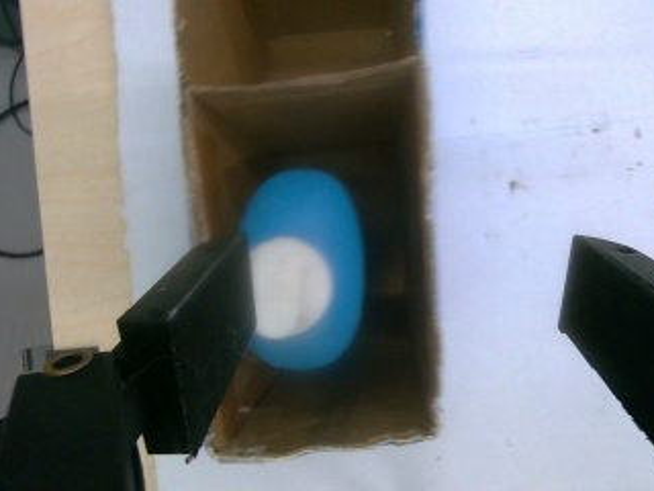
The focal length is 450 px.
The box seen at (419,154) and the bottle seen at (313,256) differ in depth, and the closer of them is the bottle.
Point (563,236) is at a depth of 323 mm.
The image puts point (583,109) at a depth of 321 mm.
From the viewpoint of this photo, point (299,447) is 188 mm away.
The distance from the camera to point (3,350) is 1100 mm.
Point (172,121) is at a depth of 363 mm.
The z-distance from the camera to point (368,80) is 178 mm.
